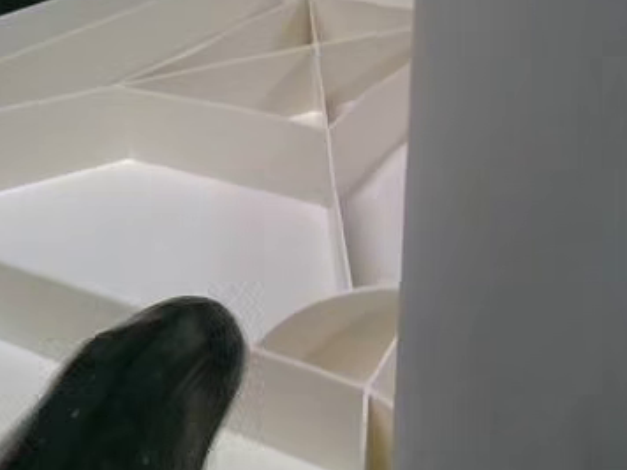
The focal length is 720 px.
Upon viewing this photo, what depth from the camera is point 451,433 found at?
0.06 meters

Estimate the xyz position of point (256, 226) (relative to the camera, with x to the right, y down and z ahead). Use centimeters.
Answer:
(-2.0, -0.3, 26.0)

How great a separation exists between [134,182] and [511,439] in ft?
0.83

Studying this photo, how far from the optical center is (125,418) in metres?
0.07

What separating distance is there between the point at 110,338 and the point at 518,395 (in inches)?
1.82

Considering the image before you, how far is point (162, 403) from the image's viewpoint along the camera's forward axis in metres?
0.07

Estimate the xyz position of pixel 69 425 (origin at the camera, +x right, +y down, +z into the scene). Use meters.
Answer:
(-0.022, 0.017, 0.066)

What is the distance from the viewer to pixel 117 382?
0.07 m

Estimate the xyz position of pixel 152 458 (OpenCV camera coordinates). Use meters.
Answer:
(-0.015, 0.021, 0.067)

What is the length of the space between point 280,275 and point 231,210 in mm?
52

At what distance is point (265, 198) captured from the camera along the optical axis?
278 millimetres

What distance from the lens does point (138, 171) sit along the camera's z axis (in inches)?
11.80

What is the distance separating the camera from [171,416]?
0.07m

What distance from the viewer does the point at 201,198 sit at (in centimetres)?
28.1

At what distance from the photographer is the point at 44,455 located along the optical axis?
0.06m
